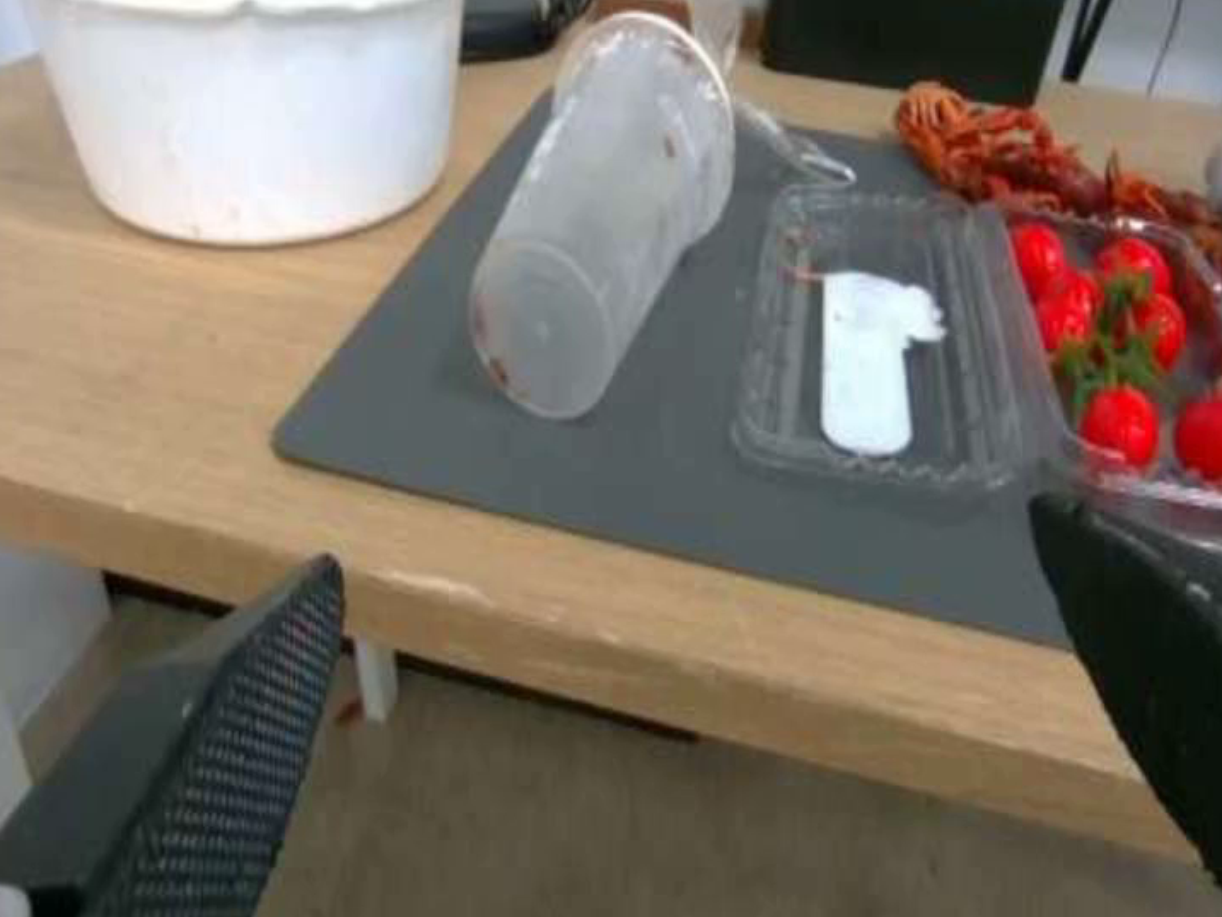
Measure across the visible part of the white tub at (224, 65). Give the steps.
Real size: about 18.1 cm
Edge pixels: (46, 65), (456, 65)
Size in pixels = 456 - 46 = 410 px
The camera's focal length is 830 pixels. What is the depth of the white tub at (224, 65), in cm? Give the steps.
Distance = focal length * real size / size in pixels = 830 * 18.1 / 410 = 36.6 cm
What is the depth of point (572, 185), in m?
0.30
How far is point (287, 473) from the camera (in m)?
0.28
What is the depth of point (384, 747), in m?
1.16
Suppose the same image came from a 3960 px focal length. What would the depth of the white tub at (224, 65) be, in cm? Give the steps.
Distance = focal length * real size / size in pixels = 3960 * 18.1 / 410 = 174.8 cm
